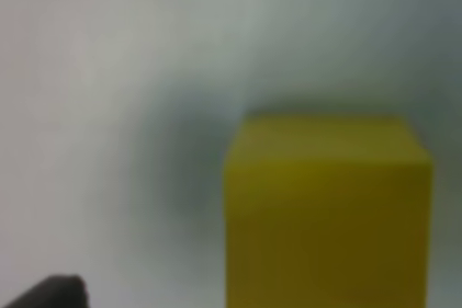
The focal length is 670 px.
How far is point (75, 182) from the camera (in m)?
0.160
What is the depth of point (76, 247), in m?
0.163
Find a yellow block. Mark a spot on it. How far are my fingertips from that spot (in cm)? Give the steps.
Where the fingertips would meet: at (345, 298), depth: about 12.0 cm
Yellow block: at (327, 192), depth: about 12.7 cm
Ahead = object depth - fingertip depth = 12.7 - 12.0 = 0.7 cm
Right of the fingertips: about -0.3 cm
Down from the fingertips: about -1.8 cm
Total distance = sqrt(ahead^2 + right^2 + down^2) = sqrt(0.7^2 + (-0.3)^2 + (-1.8)^2) = 2.0 cm
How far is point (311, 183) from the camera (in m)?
0.127
